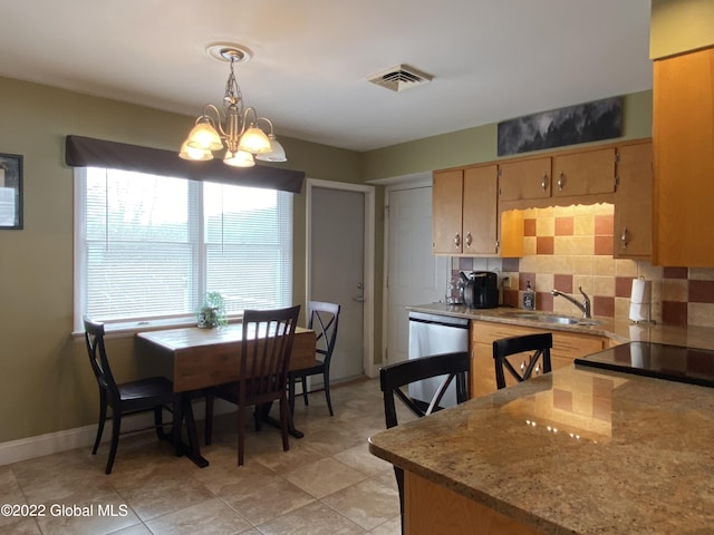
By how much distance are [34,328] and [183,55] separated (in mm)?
2015

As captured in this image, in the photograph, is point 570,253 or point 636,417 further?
point 570,253

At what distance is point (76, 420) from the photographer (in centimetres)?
324

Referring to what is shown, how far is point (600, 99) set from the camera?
3.21 m

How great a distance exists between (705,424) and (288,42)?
2346 millimetres

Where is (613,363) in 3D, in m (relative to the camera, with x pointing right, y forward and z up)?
(0.99, 1.80, -0.37)

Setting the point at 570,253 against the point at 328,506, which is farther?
the point at 570,253

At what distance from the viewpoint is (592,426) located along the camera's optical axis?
1.21 metres

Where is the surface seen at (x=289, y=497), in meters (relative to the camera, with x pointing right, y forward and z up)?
(-0.37, 2.57, -1.26)

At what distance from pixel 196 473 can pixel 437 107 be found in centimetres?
296

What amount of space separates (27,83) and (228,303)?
208 cm

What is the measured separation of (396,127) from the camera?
4.03 m

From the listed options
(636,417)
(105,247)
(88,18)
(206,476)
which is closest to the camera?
(636,417)

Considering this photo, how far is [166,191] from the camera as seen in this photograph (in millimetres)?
3635

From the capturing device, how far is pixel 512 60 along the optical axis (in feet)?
8.60

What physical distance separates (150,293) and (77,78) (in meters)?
1.54

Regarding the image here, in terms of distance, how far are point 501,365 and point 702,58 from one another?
1.40m

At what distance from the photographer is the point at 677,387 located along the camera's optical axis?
1565 mm

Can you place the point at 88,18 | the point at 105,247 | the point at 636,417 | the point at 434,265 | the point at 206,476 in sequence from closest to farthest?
the point at 636,417
the point at 88,18
the point at 206,476
the point at 105,247
the point at 434,265

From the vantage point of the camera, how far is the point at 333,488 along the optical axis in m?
2.68

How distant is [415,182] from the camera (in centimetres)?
484

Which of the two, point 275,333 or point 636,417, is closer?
point 636,417

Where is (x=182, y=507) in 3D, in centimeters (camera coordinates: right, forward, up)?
(-92, 246, -126)
